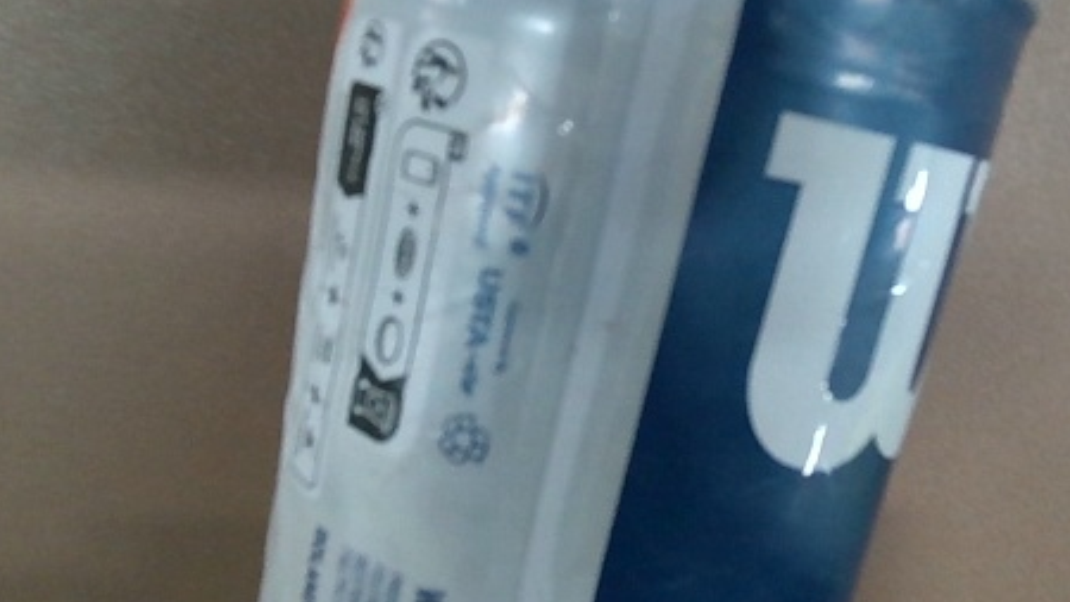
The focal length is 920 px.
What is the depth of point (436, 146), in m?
0.080
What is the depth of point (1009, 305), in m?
0.147
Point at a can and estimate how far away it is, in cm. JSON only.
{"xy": [674, 58], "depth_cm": 7.7}
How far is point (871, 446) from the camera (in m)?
0.091
